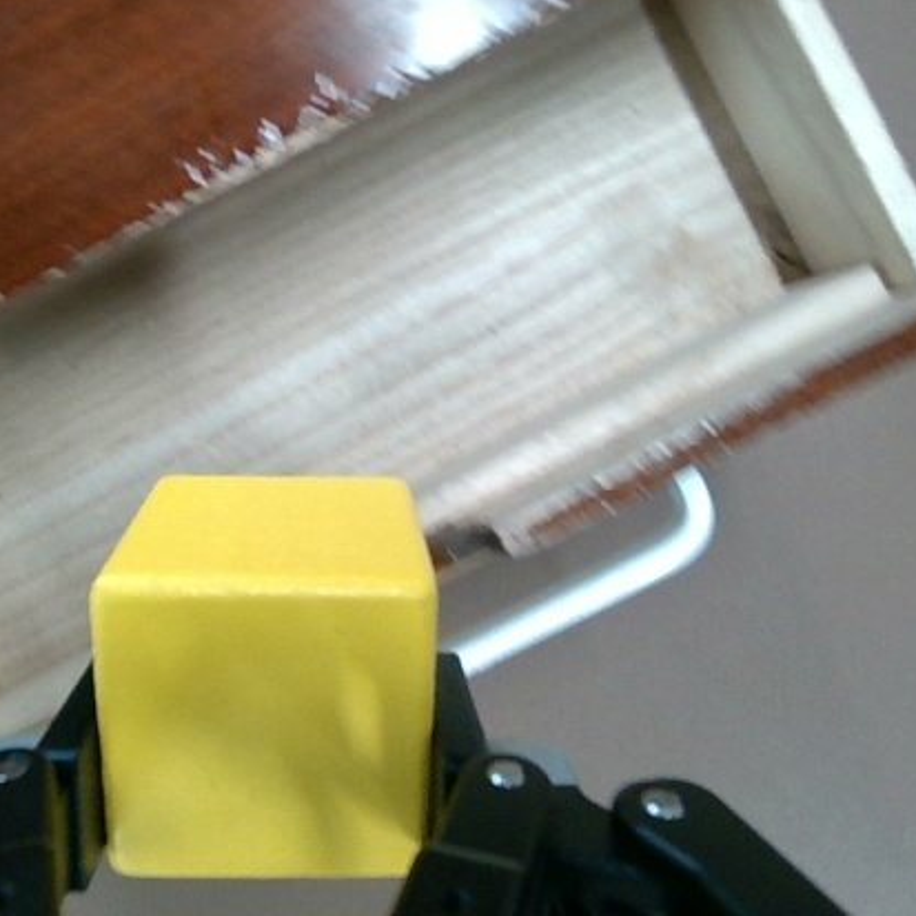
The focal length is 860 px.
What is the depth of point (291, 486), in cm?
16.4
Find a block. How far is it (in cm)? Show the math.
Pixel: (262, 604)
Opposite edges: (96, 677), (433, 677)
Size in the image = 433 − 96 = 337 px
Real size ≈ 4.9 cm
Distance from the camera = focal length × real size / size in the image = 860 × 4.9 / 337 = 12.5 cm
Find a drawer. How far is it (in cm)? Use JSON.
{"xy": [528, 282], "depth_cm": 28.1}
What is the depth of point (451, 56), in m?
0.195
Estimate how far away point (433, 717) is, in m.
0.132
